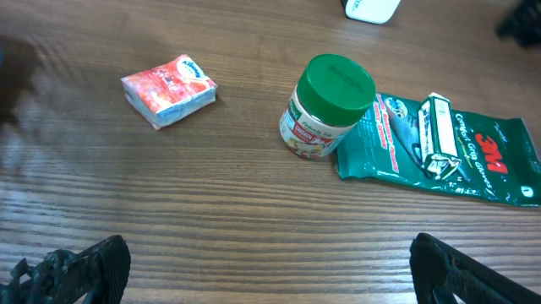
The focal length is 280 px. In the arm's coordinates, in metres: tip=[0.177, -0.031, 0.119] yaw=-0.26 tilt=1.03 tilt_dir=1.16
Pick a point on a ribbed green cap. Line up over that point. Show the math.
Ribbed green cap: at (336, 87)
Spot straight below the gripper: (224, 287)
Offset right in the image ≈ 0.071 m
Offset up in the image ≈ 0.147 m
Image right, in the arm's axes = (cos(yaw), sin(yaw)) = (cos(-0.26), sin(-0.26)) = (0.966, -0.257)
Image up, in the arm's axes = (-sin(yaw), cos(yaw)) = (0.257, 0.966)
Move = offset right · image right + offset up · image up = 0.071 · (0.966, -0.257) + 0.147 · (0.257, 0.966) = (0.106, 0.124) m
New position = tip + move = (0.177, -0.031) + (0.106, 0.124) = (0.283, 0.093) m
Distance to move = √(0.106² + 0.124²) = 0.163 m
Lined up before the move (within 0.02 m)? 0.163 ≥ 0.02, so no
